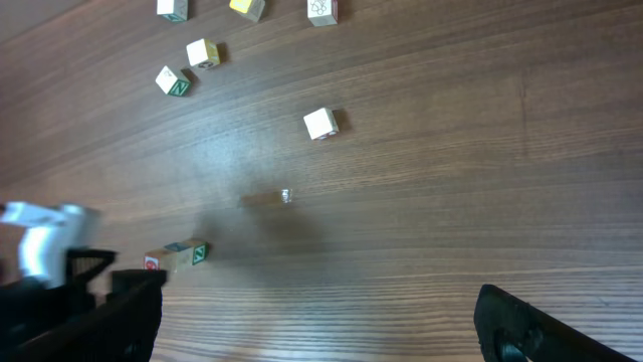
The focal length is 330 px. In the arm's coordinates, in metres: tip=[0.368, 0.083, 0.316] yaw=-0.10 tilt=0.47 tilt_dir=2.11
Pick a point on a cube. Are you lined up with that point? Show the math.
Cube: pixel (319, 120)
Spot straight below the gripper: (396, 194)
Error right in the picture ≈ -0.092 m
Error up in the picture ≈ 0.091 m
Picture right, in the arm's axes = (cos(yaw), sin(yaw)) = (cos(-0.10), sin(-0.10)) = (0.995, -0.100)
Picture up, in the arm's axes = (-sin(yaw), cos(yaw)) = (0.100, 0.995)
Move = error right · picture right + error up · picture up = -0.092 · (0.995, -0.100) + 0.091 · (0.100, 0.995) = (-0.082, 0.100) m
Target = tip + move = (0.368, 0.083) + (-0.082, 0.100) = (0.286, 0.183) m
Distance to move = √((-0.082)² + 0.100²) = 0.129 m
Lined up (within 0.02 m)? 0.129 ≥ 0.02, so no
